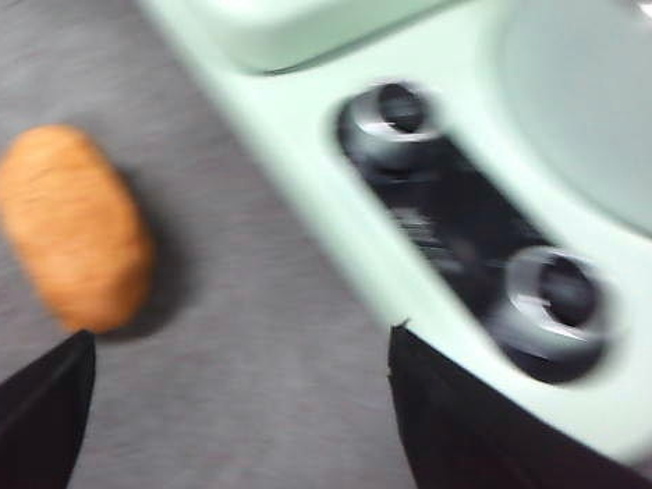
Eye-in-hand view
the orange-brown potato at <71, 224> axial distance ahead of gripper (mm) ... 124
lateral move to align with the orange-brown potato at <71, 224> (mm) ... 68 to the left
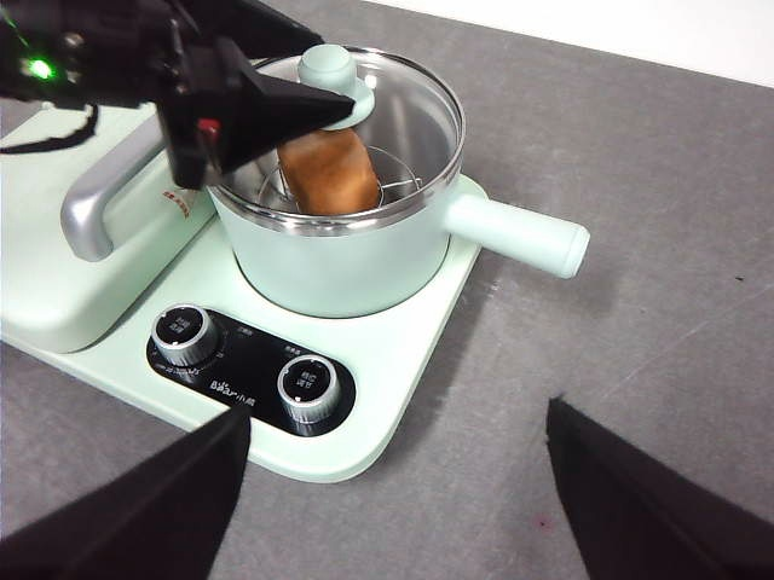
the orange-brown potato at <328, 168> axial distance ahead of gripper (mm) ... 215
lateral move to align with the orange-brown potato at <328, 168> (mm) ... 40 to the left
